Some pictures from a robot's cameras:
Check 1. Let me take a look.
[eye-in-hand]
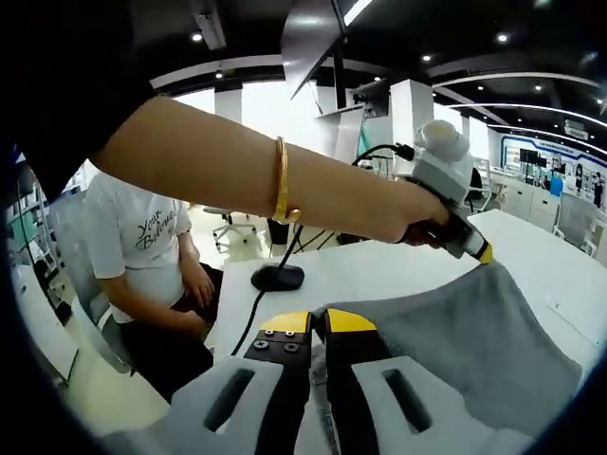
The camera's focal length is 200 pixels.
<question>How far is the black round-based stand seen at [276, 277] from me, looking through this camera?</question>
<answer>0.34 m.</answer>
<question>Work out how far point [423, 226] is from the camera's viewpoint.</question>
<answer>0.20 m.</answer>
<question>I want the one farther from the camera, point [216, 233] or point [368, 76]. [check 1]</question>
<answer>Point [368, 76].</answer>
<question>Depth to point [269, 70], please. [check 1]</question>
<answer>3.49 m.</answer>
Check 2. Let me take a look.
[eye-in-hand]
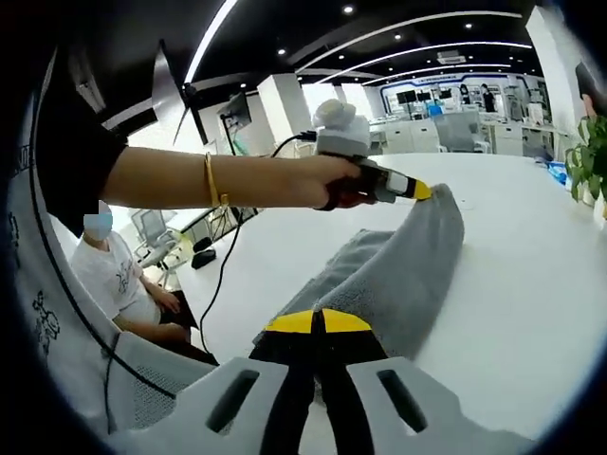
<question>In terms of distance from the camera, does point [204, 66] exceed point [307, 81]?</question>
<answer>No.</answer>
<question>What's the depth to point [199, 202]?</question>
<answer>0.18 m.</answer>
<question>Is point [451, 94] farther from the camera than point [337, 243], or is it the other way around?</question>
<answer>Point [451, 94].</answer>
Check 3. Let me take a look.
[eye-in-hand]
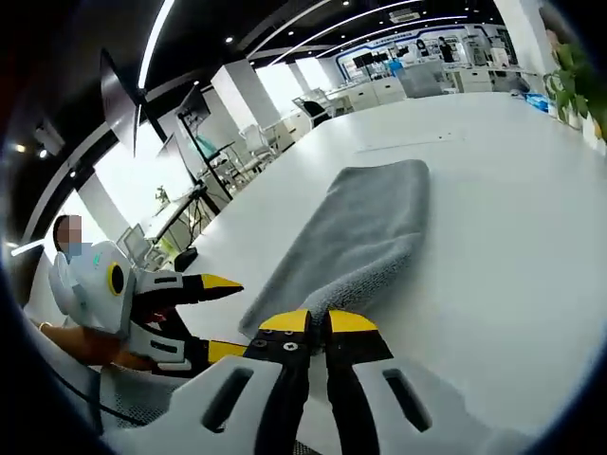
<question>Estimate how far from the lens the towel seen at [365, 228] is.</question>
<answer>0.27 m.</answer>
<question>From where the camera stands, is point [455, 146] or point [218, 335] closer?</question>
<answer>Point [218, 335].</answer>
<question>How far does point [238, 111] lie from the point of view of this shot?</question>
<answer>4.02 m.</answer>
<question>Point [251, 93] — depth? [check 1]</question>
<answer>3.80 m.</answer>
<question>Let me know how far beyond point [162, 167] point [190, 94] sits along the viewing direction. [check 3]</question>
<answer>0.65 m.</answer>
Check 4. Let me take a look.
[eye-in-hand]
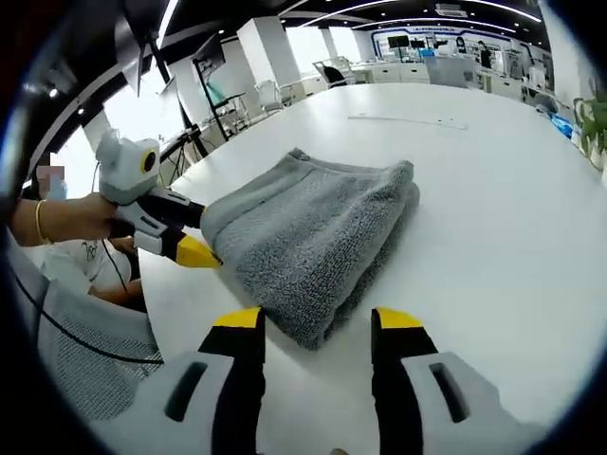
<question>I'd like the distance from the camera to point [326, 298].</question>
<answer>0.11 m.</answer>
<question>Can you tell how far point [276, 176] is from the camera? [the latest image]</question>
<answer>0.24 m.</answer>
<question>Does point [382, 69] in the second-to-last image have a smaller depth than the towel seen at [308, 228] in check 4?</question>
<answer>No.</answer>
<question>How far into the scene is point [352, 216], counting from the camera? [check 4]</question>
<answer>0.13 m.</answer>
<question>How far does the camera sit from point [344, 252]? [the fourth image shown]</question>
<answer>0.12 m.</answer>
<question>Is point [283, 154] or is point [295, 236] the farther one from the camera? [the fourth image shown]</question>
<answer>Point [283, 154].</answer>
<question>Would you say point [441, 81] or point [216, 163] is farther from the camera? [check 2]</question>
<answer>Point [441, 81].</answer>
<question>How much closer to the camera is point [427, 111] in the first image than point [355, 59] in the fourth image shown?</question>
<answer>1.04 m.</answer>
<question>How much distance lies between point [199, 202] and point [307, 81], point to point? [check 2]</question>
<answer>6.42 m.</answer>
